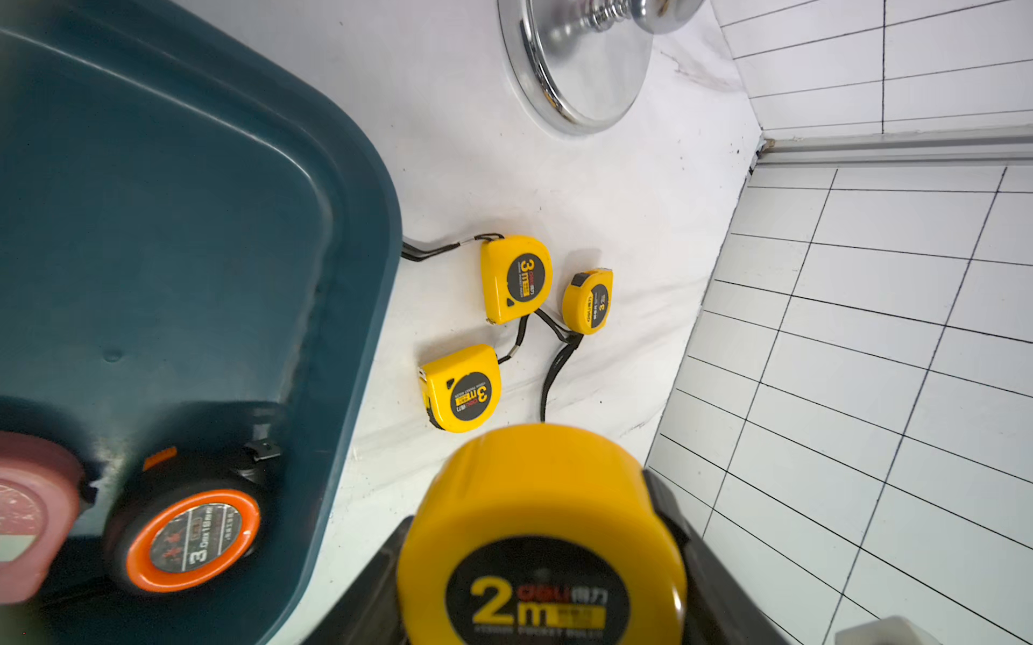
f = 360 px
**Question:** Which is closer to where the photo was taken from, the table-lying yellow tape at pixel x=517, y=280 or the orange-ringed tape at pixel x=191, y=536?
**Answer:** The orange-ringed tape is nearer the lens.

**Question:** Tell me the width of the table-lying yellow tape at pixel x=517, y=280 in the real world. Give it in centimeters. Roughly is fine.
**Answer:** About 6 cm across.

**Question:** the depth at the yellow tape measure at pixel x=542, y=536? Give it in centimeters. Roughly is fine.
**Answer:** Its depth is about 6 cm.

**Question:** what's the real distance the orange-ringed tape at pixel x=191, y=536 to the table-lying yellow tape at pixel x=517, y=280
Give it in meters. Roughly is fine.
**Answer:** It's about 0.21 m.

